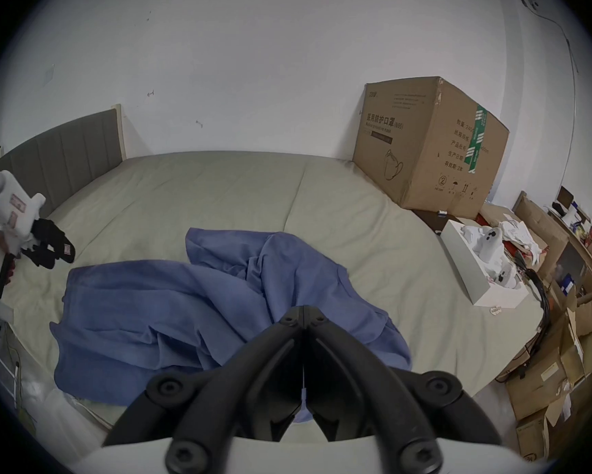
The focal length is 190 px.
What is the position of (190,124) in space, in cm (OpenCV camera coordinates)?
(-61.1, -63.6, 88.0)

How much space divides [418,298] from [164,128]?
1.39 meters

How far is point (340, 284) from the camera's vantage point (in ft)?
1.02

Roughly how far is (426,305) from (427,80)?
68.5 cm

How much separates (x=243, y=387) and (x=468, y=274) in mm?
530

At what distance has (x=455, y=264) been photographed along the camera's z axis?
15.97 inches

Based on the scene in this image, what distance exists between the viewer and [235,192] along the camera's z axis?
57.2 centimetres

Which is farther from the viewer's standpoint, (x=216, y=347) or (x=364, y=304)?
(x=364, y=304)

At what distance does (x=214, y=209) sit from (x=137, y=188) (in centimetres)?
38.3

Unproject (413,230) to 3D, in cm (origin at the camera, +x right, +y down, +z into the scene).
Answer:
(35.7, -1.7, 51.8)

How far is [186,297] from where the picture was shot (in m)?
0.23

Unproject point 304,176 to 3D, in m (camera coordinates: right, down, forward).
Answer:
(0.031, -0.239, 0.740)

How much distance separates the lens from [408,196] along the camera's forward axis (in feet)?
2.02

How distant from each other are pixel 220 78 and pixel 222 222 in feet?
2.93

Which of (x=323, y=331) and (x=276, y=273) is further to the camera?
(x=276, y=273)

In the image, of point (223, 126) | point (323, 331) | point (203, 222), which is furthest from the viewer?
point (223, 126)

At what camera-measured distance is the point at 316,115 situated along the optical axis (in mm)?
938

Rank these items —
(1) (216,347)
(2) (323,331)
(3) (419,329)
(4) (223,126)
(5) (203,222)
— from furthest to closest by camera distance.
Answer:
(4) (223,126) > (5) (203,222) > (3) (419,329) > (1) (216,347) > (2) (323,331)

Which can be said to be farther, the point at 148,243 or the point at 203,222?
the point at 203,222

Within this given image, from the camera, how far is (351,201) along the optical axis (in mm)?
608

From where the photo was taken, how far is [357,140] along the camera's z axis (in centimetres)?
101.8

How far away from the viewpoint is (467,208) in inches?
25.77

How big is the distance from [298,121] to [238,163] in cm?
44.0
